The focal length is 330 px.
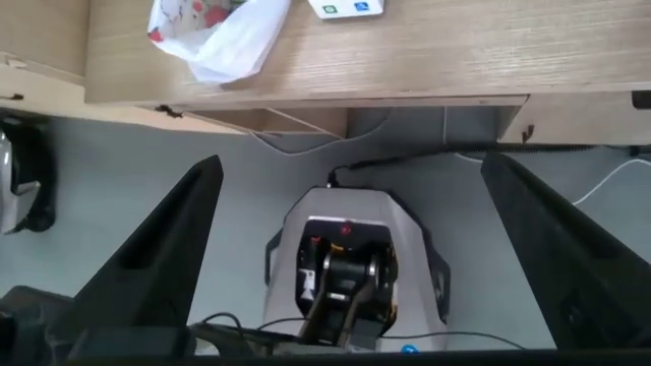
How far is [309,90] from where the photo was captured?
46.6 cm

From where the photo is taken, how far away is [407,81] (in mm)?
414

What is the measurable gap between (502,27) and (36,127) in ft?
7.61

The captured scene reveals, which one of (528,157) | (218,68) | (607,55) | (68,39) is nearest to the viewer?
(607,55)

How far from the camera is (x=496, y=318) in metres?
1.01

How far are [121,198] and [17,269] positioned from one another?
91.9 cm

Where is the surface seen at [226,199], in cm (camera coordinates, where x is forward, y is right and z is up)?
(138.0, -41.6, -7.5)

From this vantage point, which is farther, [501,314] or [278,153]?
[278,153]

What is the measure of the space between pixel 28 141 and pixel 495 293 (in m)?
2.27

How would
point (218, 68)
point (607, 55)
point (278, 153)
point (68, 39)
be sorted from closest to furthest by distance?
point (607, 55) → point (218, 68) → point (68, 39) → point (278, 153)

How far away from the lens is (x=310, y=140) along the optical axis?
122.9 centimetres

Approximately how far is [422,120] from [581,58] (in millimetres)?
742

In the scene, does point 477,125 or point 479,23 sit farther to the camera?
point 477,125

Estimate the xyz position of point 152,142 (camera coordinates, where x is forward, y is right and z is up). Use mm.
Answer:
(1557, -822, 184)

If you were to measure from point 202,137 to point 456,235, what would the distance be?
1.09m

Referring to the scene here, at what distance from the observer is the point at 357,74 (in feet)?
1.44

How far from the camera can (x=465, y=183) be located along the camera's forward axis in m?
1.05

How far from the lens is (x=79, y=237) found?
169.9 cm

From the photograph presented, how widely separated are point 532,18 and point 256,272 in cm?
119.5

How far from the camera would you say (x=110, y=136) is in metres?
1.67

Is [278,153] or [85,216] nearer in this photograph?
[278,153]

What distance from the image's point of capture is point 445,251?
1.07 metres

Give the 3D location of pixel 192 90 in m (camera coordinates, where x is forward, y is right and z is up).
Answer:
(0.549, -0.222, 0.151)
